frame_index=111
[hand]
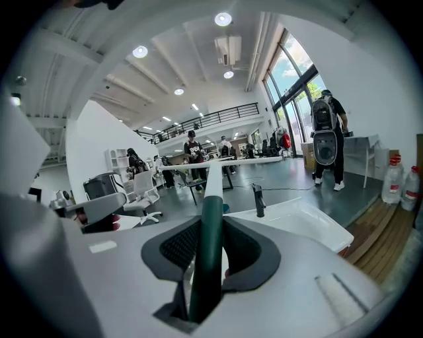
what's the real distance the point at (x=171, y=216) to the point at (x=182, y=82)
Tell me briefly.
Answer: It's about 6.97 meters.
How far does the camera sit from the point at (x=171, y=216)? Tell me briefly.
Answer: Maybe 1.55 meters.
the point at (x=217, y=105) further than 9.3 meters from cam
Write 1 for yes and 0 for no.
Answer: 0
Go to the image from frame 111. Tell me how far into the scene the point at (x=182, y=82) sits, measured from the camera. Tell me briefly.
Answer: Roughly 4.86 meters from the viewpoint.
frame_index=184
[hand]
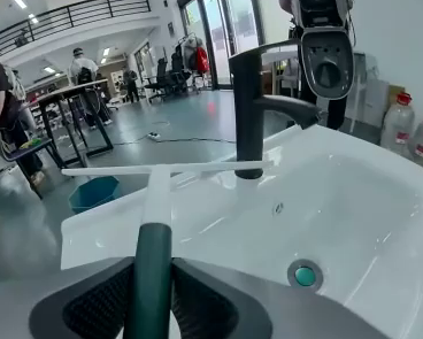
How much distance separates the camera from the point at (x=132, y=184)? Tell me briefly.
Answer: Roughly 1.07 meters from the viewpoint.
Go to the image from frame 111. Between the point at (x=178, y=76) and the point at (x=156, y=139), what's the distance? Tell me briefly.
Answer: Estimated: 4.59 meters.
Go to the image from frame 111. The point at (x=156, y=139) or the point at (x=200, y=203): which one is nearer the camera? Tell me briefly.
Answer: The point at (x=200, y=203) is in front.
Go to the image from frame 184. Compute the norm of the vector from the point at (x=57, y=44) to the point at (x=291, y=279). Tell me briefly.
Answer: My estimate is 5.89 meters.
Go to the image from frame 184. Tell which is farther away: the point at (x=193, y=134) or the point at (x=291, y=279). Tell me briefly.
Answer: That's the point at (x=193, y=134).
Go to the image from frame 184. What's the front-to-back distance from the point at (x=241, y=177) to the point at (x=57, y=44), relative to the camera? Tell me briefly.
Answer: Something like 2.48 meters.
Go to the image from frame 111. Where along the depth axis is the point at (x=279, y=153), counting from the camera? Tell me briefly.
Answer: Close to 4.37 meters.
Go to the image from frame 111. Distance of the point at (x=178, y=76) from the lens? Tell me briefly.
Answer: Roughly 4.20 meters from the viewpoint.
